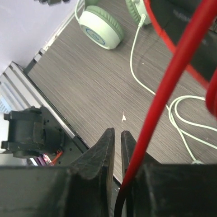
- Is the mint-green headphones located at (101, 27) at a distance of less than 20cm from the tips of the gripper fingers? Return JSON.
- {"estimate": false}
